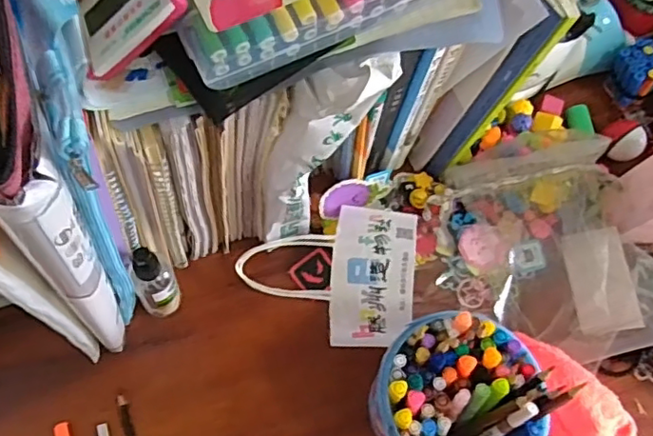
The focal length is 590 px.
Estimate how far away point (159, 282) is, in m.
0.52
